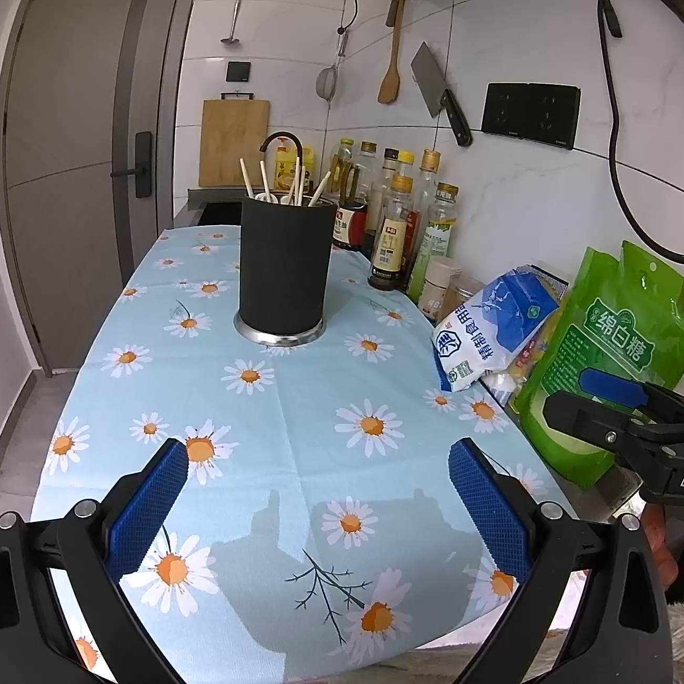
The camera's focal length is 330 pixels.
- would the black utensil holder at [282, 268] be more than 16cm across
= nope
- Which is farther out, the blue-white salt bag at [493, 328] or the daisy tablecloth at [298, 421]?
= blue-white salt bag
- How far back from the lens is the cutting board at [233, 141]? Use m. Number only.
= 1.030
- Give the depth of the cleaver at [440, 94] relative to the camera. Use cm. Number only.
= 42.2
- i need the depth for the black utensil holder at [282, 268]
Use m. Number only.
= 0.339
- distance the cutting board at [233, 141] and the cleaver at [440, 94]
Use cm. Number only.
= 89.1
